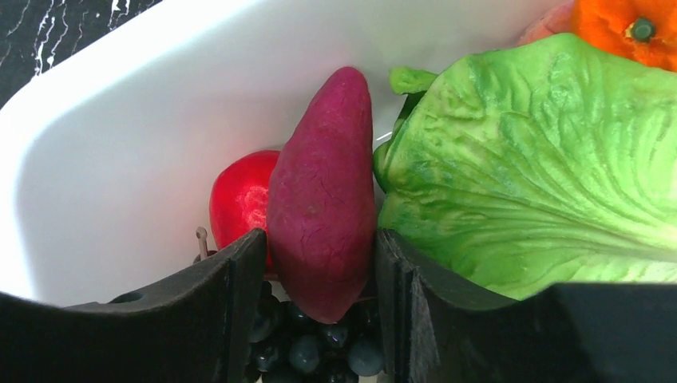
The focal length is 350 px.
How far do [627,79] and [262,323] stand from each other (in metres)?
0.164

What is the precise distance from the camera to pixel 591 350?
0.031 metres

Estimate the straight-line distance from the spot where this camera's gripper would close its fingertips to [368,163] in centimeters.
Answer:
3.7

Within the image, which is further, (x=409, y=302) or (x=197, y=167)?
(x=197, y=167)

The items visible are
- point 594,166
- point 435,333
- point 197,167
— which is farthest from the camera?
point 197,167

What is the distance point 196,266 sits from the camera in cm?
9.7

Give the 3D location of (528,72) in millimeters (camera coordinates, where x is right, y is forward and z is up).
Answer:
(65, 117, 42)

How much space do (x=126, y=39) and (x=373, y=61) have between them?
100mm

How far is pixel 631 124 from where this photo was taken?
10.9 centimetres

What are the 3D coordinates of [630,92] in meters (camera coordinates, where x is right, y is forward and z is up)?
(0.094, 0.110, 0.033)

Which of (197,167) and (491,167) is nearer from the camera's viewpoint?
(491,167)

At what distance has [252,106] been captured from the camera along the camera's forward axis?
0.524ft

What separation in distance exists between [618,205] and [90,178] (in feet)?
0.648

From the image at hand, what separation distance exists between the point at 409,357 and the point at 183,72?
12.1 cm

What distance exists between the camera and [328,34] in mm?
137

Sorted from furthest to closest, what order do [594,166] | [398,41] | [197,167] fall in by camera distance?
[197,167] → [398,41] → [594,166]

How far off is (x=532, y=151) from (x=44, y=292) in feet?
0.571

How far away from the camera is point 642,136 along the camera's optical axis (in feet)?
0.359

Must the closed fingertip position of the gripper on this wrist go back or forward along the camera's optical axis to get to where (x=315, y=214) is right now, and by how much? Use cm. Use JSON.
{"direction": "back", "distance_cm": 2.3}

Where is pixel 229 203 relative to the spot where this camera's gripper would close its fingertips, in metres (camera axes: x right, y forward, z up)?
(-0.049, 0.030, 0.013)

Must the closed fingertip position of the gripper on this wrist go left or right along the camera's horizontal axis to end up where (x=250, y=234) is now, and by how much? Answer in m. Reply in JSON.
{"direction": "left", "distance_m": 0.025}

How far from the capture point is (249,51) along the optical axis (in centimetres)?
13.0

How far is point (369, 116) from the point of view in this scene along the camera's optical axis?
0.503ft

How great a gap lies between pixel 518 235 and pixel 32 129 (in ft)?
0.589

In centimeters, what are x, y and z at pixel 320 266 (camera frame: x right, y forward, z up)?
(-0.7, 12.7, -2.6)

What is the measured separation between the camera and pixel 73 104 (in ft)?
0.398
